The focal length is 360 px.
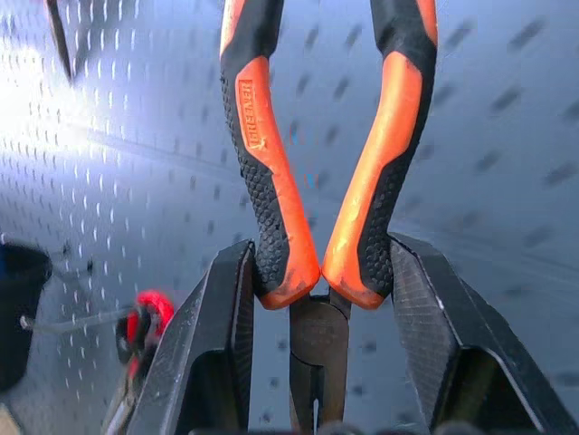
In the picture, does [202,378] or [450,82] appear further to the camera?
[450,82]

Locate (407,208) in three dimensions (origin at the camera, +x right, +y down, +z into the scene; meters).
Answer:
(0.052, -0.004, 0.153)

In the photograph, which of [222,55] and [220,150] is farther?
[220,150]

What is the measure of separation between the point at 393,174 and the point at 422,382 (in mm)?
44

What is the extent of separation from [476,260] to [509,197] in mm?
27

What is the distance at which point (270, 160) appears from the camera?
0.270 ft

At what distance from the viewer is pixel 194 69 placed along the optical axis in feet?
0.717

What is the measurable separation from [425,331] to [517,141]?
97mm

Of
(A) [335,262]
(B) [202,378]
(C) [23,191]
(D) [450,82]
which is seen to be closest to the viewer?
(B) [202,378]

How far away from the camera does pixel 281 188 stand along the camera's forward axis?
82mm

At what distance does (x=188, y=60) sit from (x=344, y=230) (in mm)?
186

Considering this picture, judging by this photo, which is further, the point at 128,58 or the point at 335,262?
the point at 128,58

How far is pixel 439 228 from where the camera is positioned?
14.6 centimetres

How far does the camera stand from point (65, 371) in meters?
0.341

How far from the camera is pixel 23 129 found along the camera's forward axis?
366 mm

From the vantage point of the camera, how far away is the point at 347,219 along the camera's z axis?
83 millimetres

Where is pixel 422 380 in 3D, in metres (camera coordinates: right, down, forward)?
(0.028, 0.033, 0.072)

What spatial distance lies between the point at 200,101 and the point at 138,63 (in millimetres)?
71

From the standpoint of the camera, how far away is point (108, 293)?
283 mm

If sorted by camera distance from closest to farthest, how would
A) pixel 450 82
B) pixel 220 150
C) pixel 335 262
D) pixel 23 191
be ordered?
pixel 335 262
pixel 450 82
pixel 220 150
pixel 23 191

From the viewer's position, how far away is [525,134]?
128 millimetres

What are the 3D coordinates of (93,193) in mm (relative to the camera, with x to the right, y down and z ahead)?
(-157, -20, 291)

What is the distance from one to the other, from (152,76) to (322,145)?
14.2 cm
